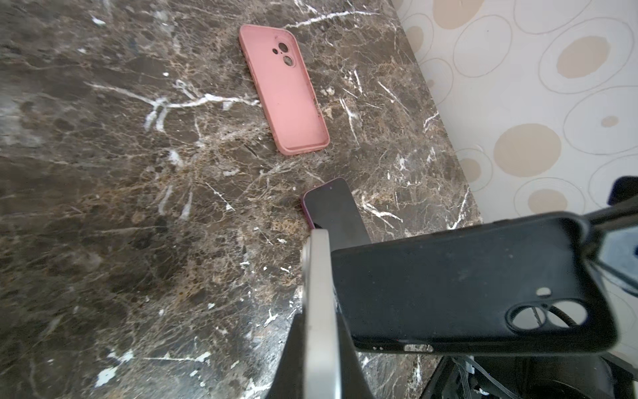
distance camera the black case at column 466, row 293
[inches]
5in.
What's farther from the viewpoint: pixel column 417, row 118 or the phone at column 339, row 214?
Looks like pixel column 417, row 118.
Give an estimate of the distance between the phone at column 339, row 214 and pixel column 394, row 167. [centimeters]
About 15cm apart.
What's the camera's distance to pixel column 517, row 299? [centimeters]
Roughly 13cm from the viewpoint.
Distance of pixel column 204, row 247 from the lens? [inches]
It's 7in away.
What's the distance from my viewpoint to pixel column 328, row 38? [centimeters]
Its depth is about 35cm.
